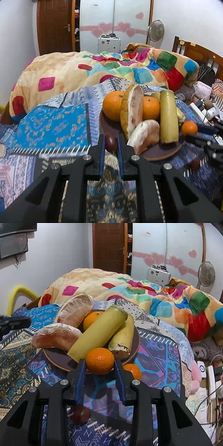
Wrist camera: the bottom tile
which is nearer, the spot at pixel column 107, row 296 or the dark red fruit @ column 81, row 414
A. the dark red fruit @ column 81, row 414
B. the spot at pixel column 107, row 296
A.
Give me the depth of the small orange @ column 100, row 363.
A. 0.157 m
B. 0.108 m
B.
Estimate how far from the lens the spot at pixel column 52, row 273 is.
A. 1.273 m
B. 0.643 m
C. 2.518 m
A.
Where along the depth axis is the spot at pixel column 181, row 377, counting from the camera?
A. 0.156 m
B. 0.654 m
C. 0.319 m
D. 0.076 m
A.
Estimate depth: the spot at pixel column 58, row 259.
A. 2.432 m
B. 1.267 m
B.
What depth does the camera see the spot at pixel column 50, row 266 at?
A. 2.437 m
B. 0.570 m
C. 5.039 m
D. 1.178 m
D.
the camera and the spot at pixel column 89, row 376 less than 0.37 m apart?
A. Yes
B. No
A.
Report the depth value at the spot at pixel column 99, row 320.
A. 0.158 m
B. 0.287 m
A.
